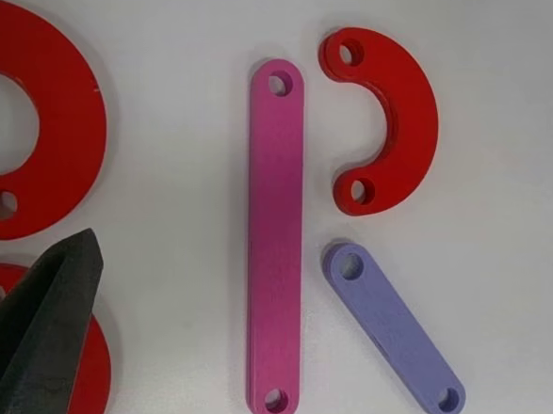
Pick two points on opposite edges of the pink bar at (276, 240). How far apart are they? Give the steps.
Actual size ~ 1.9 cm
Edge pixels: (248, 240), (301, 241)
Apparent size = sqrt((301 - 248)**2 + (241 - 240)**2) = 53 px
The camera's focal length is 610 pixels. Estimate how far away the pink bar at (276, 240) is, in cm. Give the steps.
Distance = focal length * actual size / apparent size = 610 * 1.9 / 53 = 21.9 cm
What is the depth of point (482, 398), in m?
0.262
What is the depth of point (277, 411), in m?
0.222
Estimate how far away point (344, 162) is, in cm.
23.2
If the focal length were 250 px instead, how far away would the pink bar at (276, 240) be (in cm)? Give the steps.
Distance = focal length * actual size / apparent size = 250 * 1.9 / 53 = 9.0 cm
